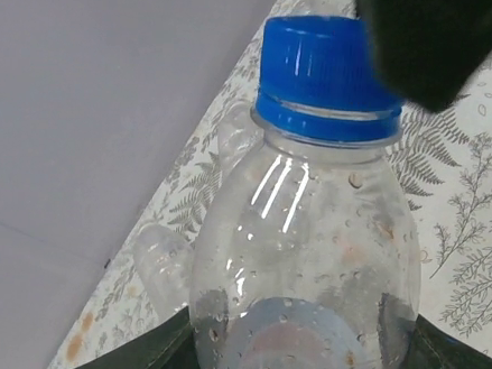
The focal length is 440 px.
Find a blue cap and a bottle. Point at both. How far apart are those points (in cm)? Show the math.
Blue cap: at (315, 66), depth: about 7.6 cm
Bottle: at (306, 287), depth: about 9.1 cm
Gap in the image plane: about 3.9 cm
Depth gap = 9.1 - 7.6 = 1.5 cm
Distance = sqrt(gap in the image plane^2 + depth gap^2) = sqrt(3.9^2 + 1.5^2) = 4.2 cm
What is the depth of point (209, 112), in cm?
63.4
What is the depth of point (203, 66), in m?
0.635
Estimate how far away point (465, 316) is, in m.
0.295
